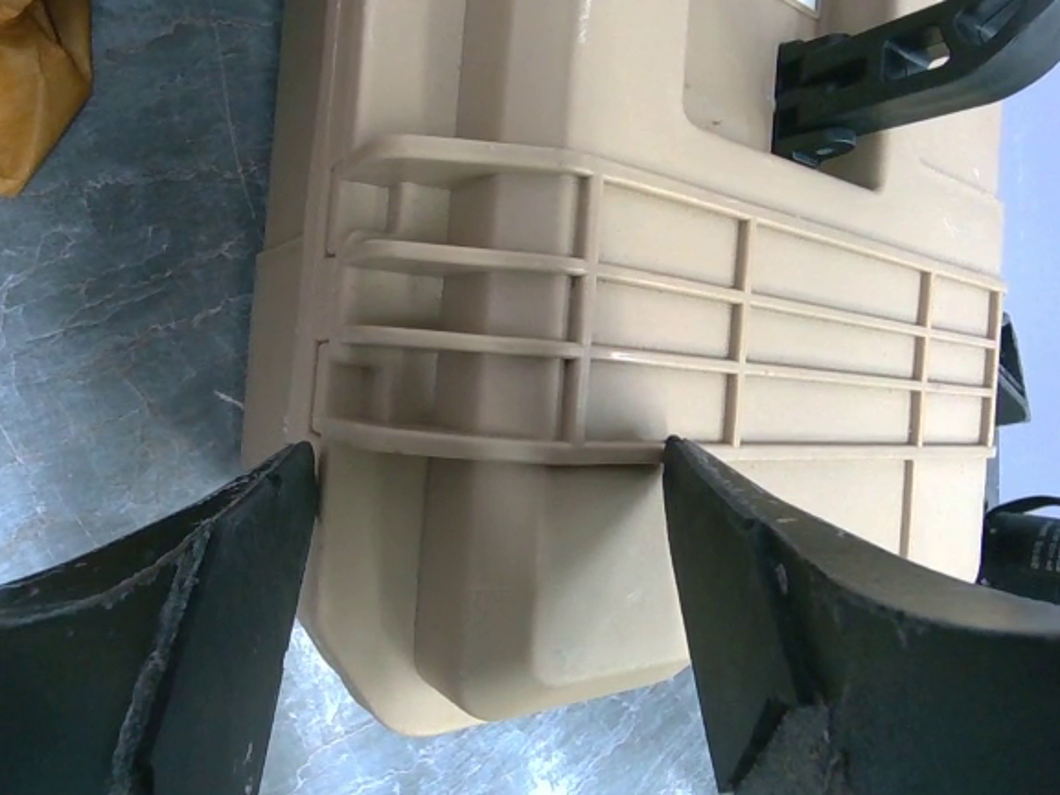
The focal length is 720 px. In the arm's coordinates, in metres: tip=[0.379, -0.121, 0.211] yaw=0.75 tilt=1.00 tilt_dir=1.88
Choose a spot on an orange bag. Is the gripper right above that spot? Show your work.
Orange bag: at (6, 83)
Spot straight below the gripper: (489, 461)
Offset right in the picture ≈ -0.088 m
Offset up in the picture ≈ 0.120 m
Picture right, in the arm's axes = (cos(yaw), sin(yaw)) = (cos(0.75), sin(0.75)) = (0.732, 0.682)
Picture up, in the arm's axes = (-sin(yaw), cos(yaw)) = (-0.682, 0.732)
Move = offset right · picture right + offset up · picture up = -0.088 · (0.732, 0.682) + 0.120 · (-0.682, 0.732) = (-0.146, 0.028) m
Goal = tip + move = (0.379, -0.121) + (-0.146, 0.028) = (0.233, -0.093) m
Distance to move = √((-0.146)² + 0.028²) = 0.149 m
Lined up (within 0.02 m)? 0.149 ≥ 0.02, so no
